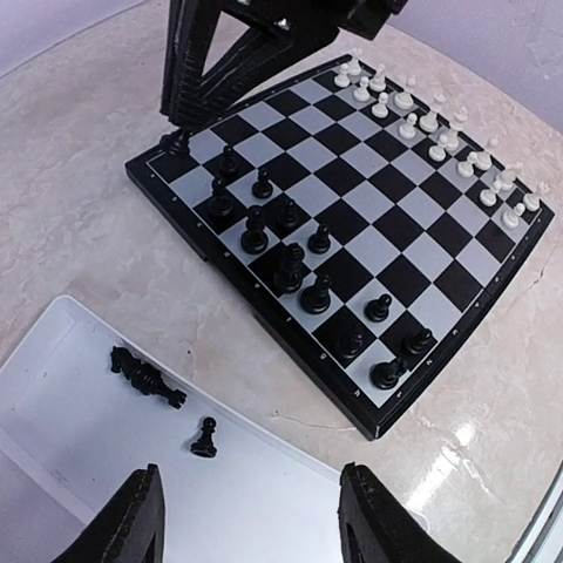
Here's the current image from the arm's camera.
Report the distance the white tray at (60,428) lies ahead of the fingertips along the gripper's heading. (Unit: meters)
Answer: 0.113 meters
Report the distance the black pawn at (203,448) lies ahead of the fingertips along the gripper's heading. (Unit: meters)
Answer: 0.102 meters
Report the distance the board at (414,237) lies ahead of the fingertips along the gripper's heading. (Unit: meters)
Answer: 0.217 meters
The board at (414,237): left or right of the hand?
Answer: right
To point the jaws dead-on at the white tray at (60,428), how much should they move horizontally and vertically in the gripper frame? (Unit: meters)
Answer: left by 0.122 meters, down by 0.105 meters
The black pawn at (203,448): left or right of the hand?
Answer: left
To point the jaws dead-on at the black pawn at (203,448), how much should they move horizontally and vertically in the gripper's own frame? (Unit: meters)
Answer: left by 0.025 meters, down by 0.103 meters
